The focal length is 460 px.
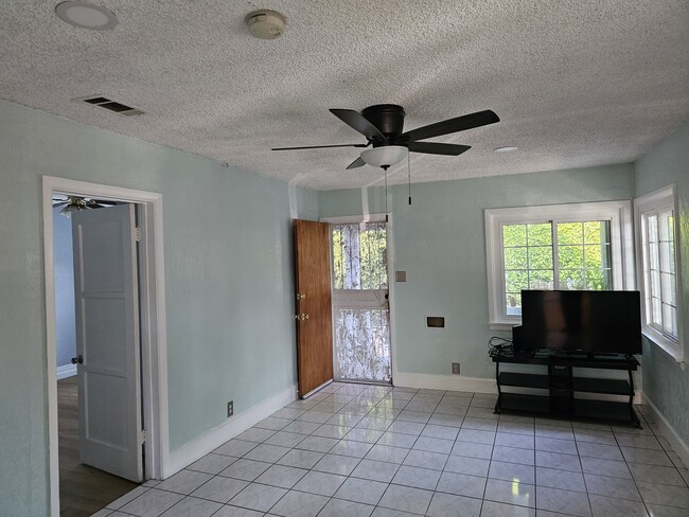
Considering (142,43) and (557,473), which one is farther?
(557,473)

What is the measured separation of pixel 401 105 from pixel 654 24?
1212 millimetres

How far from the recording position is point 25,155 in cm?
246

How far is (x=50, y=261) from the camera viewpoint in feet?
8.38

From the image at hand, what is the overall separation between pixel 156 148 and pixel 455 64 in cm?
226

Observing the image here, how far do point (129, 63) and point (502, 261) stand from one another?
13.6 ft

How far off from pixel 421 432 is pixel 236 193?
2.71m

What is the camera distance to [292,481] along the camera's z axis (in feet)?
10.6

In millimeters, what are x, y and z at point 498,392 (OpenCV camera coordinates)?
(1564, 1360, 4676)

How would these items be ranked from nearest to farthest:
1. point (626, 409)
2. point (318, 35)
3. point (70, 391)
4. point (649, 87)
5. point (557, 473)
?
1. point (318, 35)
2. point (649, 87)
3. point (557, 473)
4. point (626, 409)
5. point (70, 391)

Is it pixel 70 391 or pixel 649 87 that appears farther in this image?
pixel 70 391

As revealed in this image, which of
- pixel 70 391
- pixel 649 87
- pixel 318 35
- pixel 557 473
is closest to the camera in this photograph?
pixel 318 35

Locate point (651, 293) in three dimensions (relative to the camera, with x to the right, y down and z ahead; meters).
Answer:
(2.88, 0.33, 4.32)

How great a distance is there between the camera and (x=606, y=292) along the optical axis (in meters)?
4.29

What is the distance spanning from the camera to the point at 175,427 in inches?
136

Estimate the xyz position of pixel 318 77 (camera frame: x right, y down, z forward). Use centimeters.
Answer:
(-12, -86, 220)

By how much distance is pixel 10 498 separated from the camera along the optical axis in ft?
7.67

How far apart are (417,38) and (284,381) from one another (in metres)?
3.94

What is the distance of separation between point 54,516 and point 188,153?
8.30 feet

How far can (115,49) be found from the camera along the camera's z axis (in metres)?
1.83

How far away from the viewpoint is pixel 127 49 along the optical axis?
1.84 m

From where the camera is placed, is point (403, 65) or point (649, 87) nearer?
point (403, 65)

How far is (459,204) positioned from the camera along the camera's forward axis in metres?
5.18
